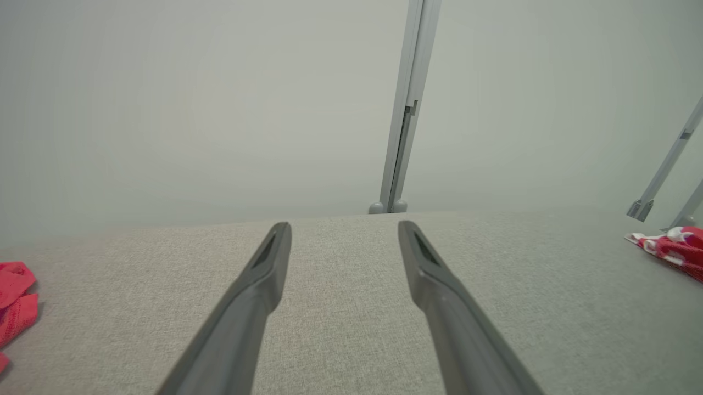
### What's the camera's distance to pixel (631,359)?
212mm

### What depth would a depth sensor at the camera report for the grey upright post near (406,103)?
621mm

### Distance of pixel (330,188) from the lens?
674mm

